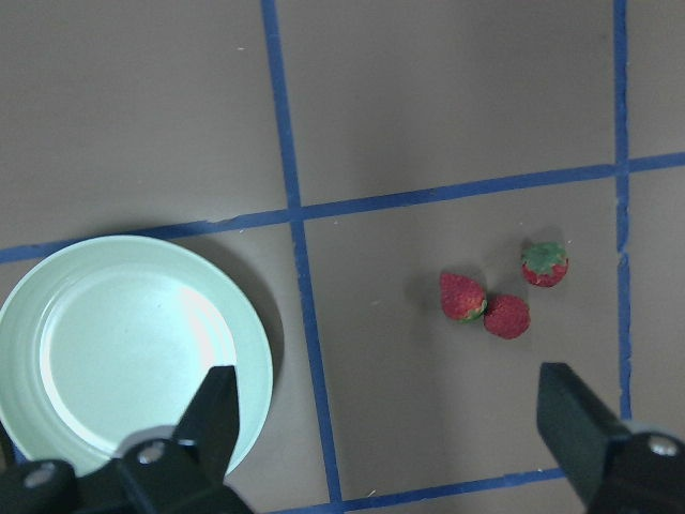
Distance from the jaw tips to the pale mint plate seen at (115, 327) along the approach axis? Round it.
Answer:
approximately 16cm
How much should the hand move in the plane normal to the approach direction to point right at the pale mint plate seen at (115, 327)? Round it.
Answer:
17cm left / 4cm down
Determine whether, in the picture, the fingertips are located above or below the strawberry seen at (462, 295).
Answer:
below
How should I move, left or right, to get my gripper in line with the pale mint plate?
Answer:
left
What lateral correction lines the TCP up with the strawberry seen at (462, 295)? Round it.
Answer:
6cm right
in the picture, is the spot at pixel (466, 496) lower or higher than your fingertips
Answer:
lower
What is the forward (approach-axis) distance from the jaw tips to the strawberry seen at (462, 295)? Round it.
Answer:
approximately 18cm
